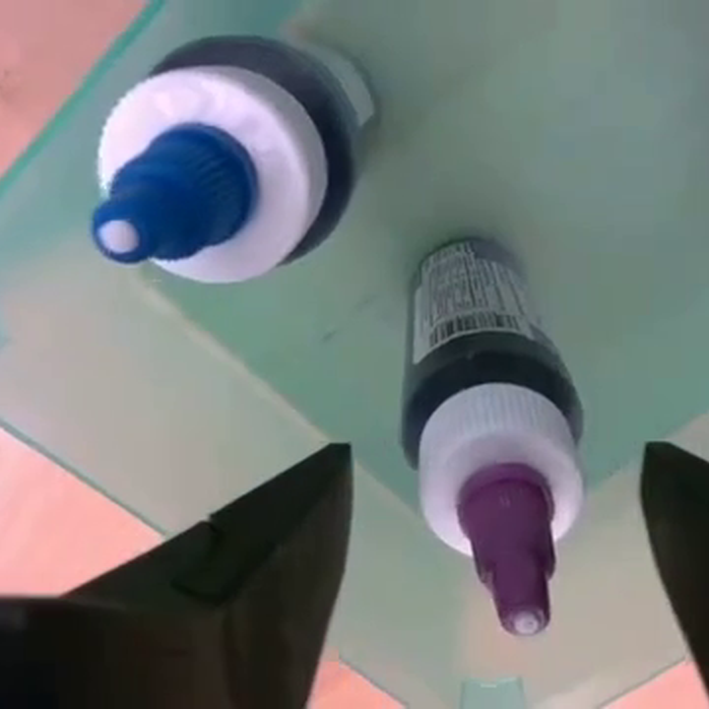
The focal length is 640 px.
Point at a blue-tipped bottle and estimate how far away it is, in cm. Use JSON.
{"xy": [207, 158], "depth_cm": 7.2}
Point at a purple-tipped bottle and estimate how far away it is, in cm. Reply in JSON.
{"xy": [487, 444], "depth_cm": 9.9}
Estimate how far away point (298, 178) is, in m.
0.081
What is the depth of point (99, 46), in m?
0.163
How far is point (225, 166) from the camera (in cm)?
7.4
